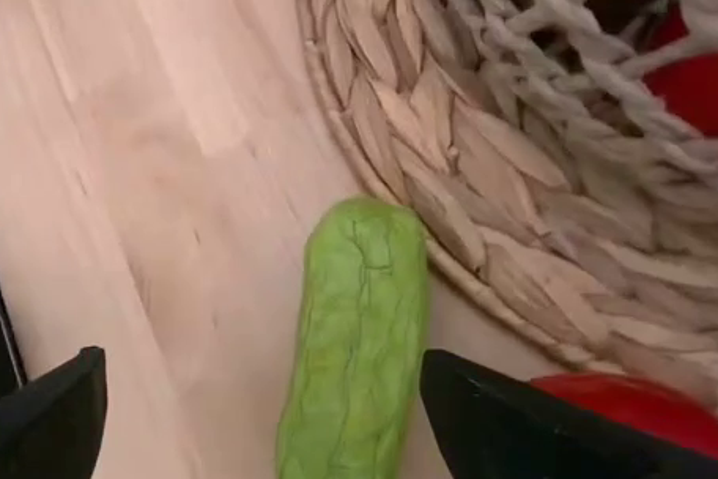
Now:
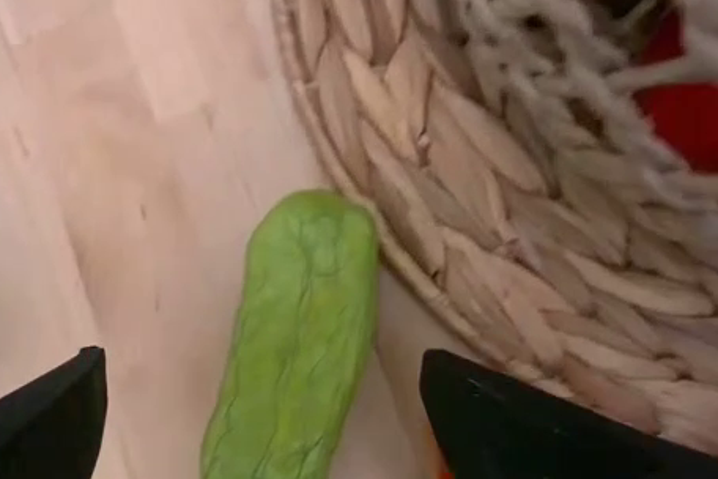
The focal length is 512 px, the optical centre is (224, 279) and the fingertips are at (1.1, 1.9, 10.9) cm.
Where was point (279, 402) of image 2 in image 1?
[348, 390]
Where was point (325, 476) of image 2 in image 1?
[399, 458]
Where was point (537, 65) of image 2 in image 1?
[552, 70]
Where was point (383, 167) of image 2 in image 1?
[418, 178]
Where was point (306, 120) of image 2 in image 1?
[342, 142]
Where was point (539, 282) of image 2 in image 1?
[577, 270]
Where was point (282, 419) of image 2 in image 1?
[353, 406]
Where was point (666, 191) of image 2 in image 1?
[688, 158]
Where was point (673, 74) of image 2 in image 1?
[680, 51]
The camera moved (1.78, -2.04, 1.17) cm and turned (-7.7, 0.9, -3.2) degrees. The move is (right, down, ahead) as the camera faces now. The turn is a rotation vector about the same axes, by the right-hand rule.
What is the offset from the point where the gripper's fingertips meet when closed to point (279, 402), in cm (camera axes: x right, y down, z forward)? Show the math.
Match in image 1: (348, 390)
Lens distortion: small
Corrected for the turn = (348, 390) rotated by (7.7, -0.9, 3.2) degrees = (333, 326)
Disparity in y = 326 - 402 = -76 px
Pixels from centre = 326 - 279 = 47 px
Depth = (focal length * move down - pixels from centre * move ahead) / disparity = (512 * (-2.04) - 47 * 1.17) / (-76) = (-1044.48 - 54.99) / (-76) = -1099.47 / (-76) = 14.5 cm
Right of the camera = (x - centre x) * depth / focal length = (279 - 224) * 14.5 / 512 = 1.6 cm
Down from the camera = (y - centre y) * depth / focal length = (402 - 279) * 14.5 / 512 = 3.5 cm
From the fingertips = (right, down, depth) - fingertips = (1.6, 3.5, 14.5) - (1.1, 1.9, 10.9) = (0.5, 1.6, 3.6) cm
Is that point where the fingertips would close? no
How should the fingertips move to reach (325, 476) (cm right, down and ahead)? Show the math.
Match in image 1: (399, 458)
Lens distortion: small
Corrected for the turn = (399, 458) rotated by (7.7, -0.9, 3.2) degrees = (376, 392)
Disparity in y = 392 - 476 = -84 px
Pixels from centre = 392 - 279 = 113 px
Depth = (focal length * move down - pixels from centre * move ahead) / disparity = (512 * (-2.04) - 113 * 1.17) / (-84) = (-1044.48 - 132.21) / (-84) = -1176.69 / (-84) = 14.0 cm
Right of the camera = (x - centre x) * depth / focal length = (325 - 224) * 14.0 / 512 = 2.8 cm
Down from the camera = (y - centre y) * depth / focal length = (476 - 279) * 14.0 / 512 = 5.4 cm
From the fingertips = (right, down, depth) - fingertips = (2.8, 5.4, 14.0) - (1.1, 1.9, 10.9) = (1.7, 3.5, 3.1) cm
Is that point where the fingertips would close? no
